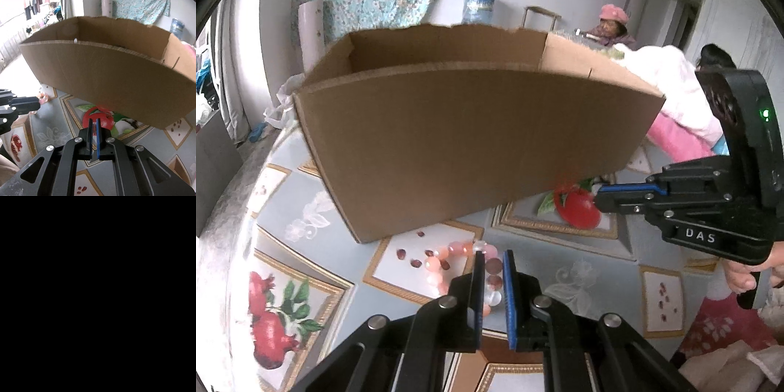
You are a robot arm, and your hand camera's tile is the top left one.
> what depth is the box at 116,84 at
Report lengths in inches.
3.8 in
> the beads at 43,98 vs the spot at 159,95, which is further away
the beads at 43,98
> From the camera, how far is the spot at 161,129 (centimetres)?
13.0 cm
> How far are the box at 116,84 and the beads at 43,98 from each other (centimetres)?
14.9 cm
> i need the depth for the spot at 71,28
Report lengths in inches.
9.2 in
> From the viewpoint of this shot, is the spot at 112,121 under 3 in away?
no
